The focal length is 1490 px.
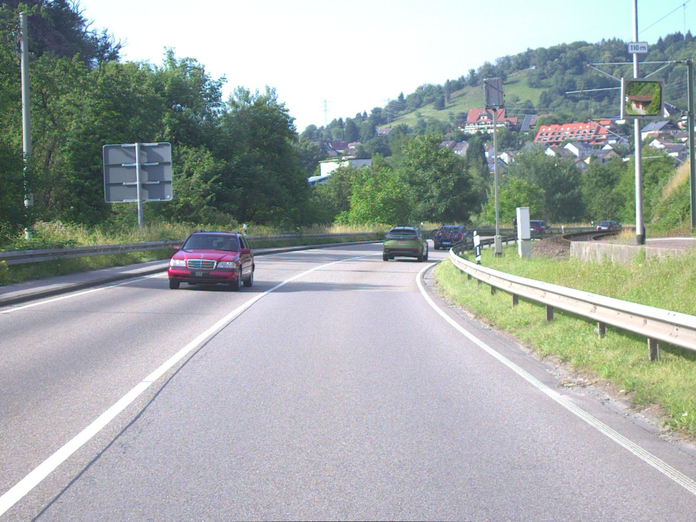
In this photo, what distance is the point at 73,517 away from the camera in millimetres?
7716

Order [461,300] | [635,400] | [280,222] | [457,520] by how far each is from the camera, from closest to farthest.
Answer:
[457,520]
[635,400]
[461,300]
[280,222]

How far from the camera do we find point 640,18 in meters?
25.8

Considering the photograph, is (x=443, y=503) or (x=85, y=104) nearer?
(x=443, y=503)

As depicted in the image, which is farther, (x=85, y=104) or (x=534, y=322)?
(x=85, y=104)

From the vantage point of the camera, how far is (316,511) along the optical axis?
313 inches

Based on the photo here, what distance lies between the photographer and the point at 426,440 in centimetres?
1062

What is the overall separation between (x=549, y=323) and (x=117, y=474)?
12642 millimetres

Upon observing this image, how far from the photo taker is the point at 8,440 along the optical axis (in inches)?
407

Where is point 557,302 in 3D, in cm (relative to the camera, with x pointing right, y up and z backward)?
(331, -66, -2363)

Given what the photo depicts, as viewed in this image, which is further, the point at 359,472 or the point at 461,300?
the point at 461,300

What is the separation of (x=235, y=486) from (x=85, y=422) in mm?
2956

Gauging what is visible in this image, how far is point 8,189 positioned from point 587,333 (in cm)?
2404

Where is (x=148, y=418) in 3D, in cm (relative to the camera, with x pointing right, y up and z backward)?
(-156, -122, -1165)

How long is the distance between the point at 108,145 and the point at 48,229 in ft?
78.5

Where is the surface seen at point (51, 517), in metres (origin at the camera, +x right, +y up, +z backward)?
(-1.53, -1.32, -7.71)

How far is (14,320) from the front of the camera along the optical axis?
72.8 ft

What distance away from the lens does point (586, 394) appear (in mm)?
13676

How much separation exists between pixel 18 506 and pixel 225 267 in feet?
94.1

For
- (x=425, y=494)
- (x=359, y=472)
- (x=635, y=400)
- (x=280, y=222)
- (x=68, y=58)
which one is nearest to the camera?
(x=425, y=494)

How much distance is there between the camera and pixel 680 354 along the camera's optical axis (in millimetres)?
14965

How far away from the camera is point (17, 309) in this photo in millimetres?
24635

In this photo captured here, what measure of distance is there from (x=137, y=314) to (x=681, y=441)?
1472 cm
